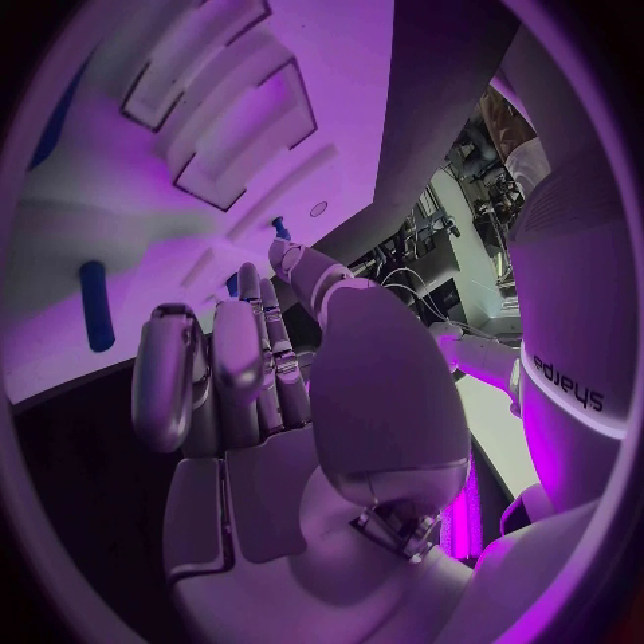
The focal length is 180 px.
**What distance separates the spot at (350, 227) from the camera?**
about 32.0 cm

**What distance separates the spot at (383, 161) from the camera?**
about 16.8 cm

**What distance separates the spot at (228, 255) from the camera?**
about 16.3 cm

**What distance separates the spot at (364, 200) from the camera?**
about 23.5 cm

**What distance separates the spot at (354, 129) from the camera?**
about 10.5 cm

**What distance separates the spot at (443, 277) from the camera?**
about 132.2 cm

